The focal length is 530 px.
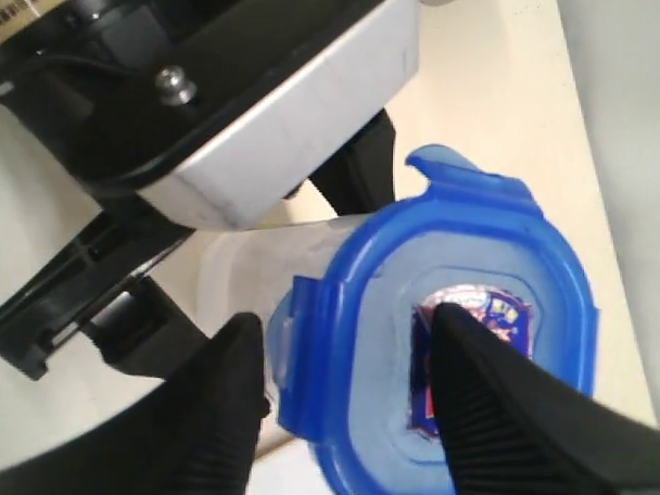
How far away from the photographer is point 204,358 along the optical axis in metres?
0.093

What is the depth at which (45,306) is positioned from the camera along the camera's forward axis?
0.141m

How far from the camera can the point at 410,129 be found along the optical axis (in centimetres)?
33.9

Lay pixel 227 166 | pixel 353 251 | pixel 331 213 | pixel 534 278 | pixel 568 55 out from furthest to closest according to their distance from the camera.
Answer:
1. pixel 568 55
2. pixel 331 213
3. pixel 534 278
4. pixel 353 251
5. pixel 227 166

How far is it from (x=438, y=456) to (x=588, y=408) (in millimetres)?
64

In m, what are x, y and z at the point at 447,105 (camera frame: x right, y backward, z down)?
(0.078, -0.354, -0.094)

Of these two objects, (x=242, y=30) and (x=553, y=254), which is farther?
(x=553, y=254)

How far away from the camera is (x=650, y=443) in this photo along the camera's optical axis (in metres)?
0.064

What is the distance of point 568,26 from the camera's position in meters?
0.421

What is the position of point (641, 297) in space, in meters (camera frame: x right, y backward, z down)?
(0.267, -0.469, 0.043)

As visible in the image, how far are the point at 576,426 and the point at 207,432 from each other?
4.8 cm

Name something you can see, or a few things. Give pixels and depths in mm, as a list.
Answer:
- blue lid (397, 309): 125 mm

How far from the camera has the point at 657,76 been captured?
394mm

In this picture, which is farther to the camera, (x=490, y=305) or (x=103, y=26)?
(x=490, y=305)

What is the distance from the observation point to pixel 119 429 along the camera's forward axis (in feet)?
0.232

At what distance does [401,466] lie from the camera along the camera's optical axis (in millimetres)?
126

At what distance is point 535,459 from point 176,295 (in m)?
0.225

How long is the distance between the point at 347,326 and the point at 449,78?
0.282 metres
